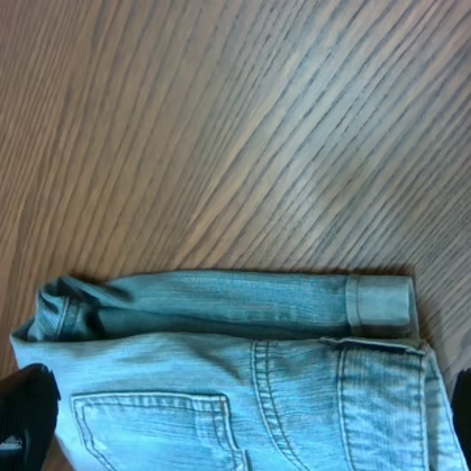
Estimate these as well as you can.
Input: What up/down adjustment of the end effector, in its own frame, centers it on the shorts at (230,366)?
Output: The TCP, moving up or down in gripper coordinates to center on the shorts at (230,366), needs to go 10.3 centimetres down.
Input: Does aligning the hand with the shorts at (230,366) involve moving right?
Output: no
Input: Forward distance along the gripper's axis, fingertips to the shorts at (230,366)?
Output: The shorts at (230,366) lies ahead of the gripper tips, along the gripper axis, by 12.1 centimetres.
